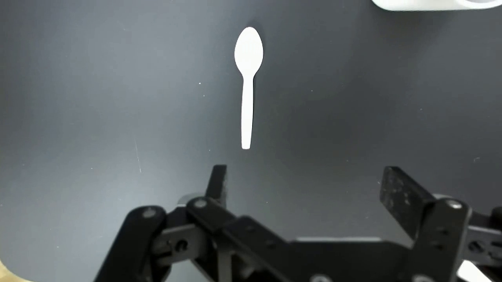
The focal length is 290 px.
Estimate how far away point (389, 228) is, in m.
0.440
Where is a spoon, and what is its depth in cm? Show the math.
Location: (248, 84)
Opposite edges: (248, 26), (248, 149)
Apparent size = 149 - 26 = 123 px
Physical size ≈ 14.7 cm
Depth = focal length * physical size / apparent size = 290 * 14.7 / 123 = 34.7 cm
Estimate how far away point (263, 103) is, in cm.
35.5
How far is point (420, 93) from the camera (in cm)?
36.6
